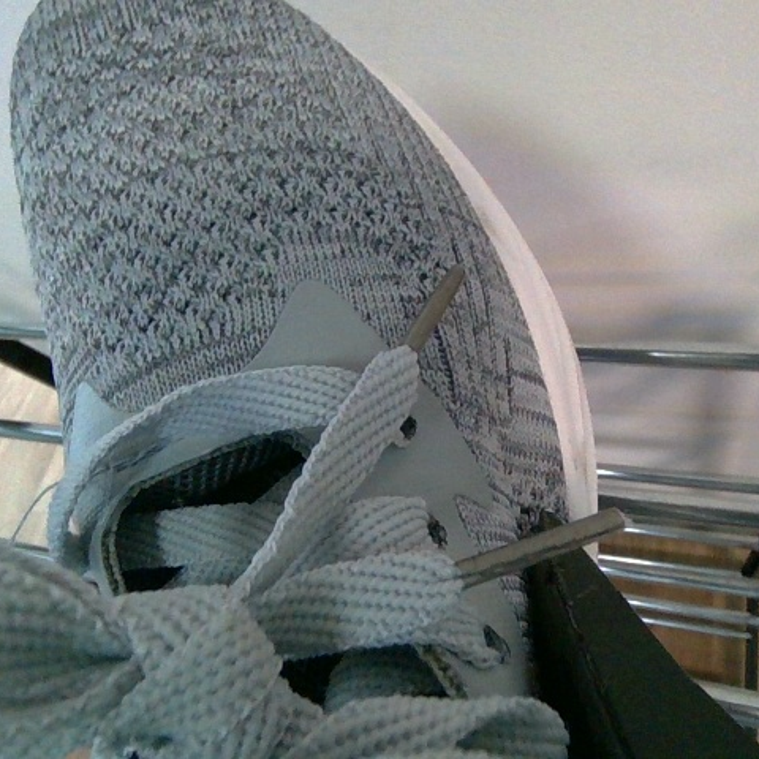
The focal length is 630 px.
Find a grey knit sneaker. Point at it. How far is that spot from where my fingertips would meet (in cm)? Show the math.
Where the fingertips would meet: at (520, 528), depth ≈ 10.0 cm
Grey knit sneaker: at (247, 220), depth ≈ 9.9 cm
Forward = object depth - fingertip depth = 9.9 - 10.0 = -0.1 cm
Right of the fingertips ≈ -4.3 cm
Down from the fingertips ≈ -4.9 cm
Straight-line distance = √(forward² + right² + down²) = √((-0.1)² + (-4.3)² + (-4.9)²) = 6.5 cm
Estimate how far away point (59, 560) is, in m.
0.078
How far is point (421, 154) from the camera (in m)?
0.108
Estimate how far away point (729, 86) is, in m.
0.192
